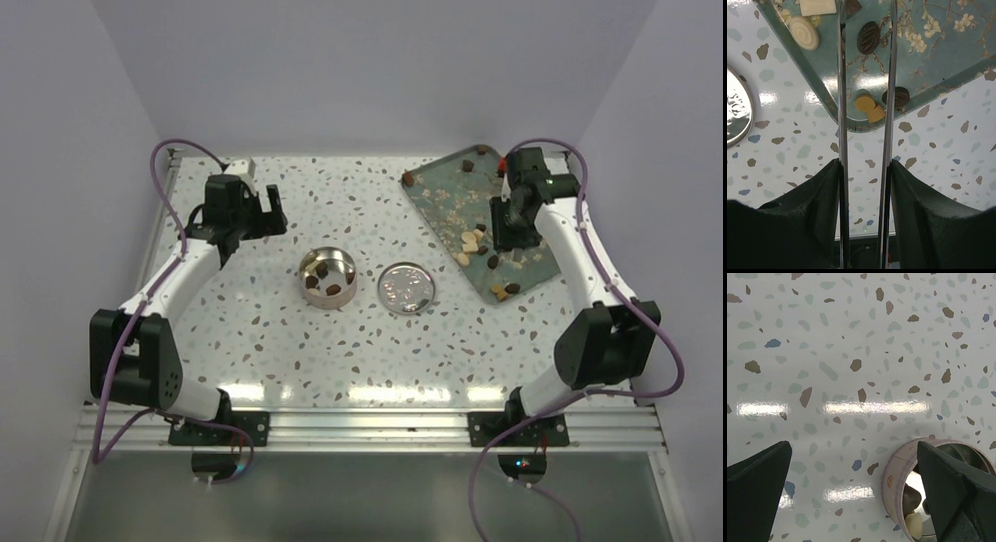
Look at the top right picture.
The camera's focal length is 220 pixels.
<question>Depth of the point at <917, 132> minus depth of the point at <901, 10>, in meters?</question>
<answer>0.082 metres</answer>
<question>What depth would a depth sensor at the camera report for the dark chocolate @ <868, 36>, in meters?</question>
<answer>0.246 metres</answer>
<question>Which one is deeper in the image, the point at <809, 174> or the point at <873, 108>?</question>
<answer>The point at <809, 174></answer>
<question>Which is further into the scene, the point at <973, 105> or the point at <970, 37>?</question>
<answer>The point at <973, 105></answer>
